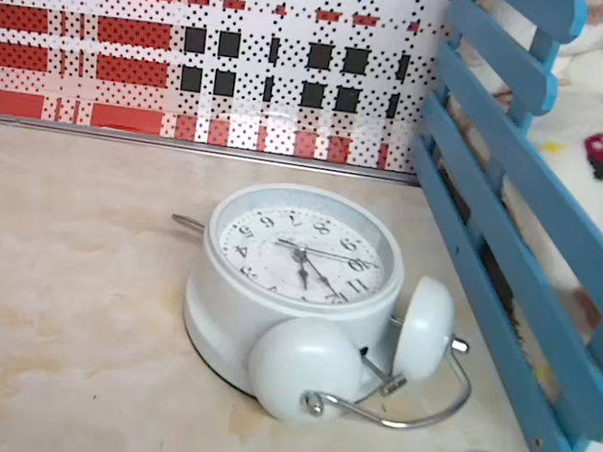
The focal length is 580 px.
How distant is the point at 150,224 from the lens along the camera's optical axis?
1.262ft

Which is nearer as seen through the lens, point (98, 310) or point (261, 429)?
point (261, 429)

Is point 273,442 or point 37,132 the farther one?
point 37,132

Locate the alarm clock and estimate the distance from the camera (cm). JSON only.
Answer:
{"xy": [298, 269], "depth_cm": 30.9}

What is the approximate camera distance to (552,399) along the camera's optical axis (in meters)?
0.303

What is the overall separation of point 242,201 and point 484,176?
0.150m

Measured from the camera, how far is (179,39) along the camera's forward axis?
19.24 inches

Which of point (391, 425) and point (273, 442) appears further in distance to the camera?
point (391, 425)

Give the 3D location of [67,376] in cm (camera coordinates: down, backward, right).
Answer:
(7.0, -27.6, -11.6)

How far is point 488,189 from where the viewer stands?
37.6 centimetres

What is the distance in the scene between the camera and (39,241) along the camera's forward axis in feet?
1.136

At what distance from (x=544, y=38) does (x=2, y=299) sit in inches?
12.67

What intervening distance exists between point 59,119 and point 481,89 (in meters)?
0.360

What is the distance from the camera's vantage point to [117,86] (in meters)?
0.504

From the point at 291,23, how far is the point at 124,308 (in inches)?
11.02

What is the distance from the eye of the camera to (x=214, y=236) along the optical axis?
0.299 meters

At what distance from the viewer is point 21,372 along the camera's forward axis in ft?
0.893

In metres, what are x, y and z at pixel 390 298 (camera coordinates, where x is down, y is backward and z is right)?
(0.030, -0.294, 0.038)
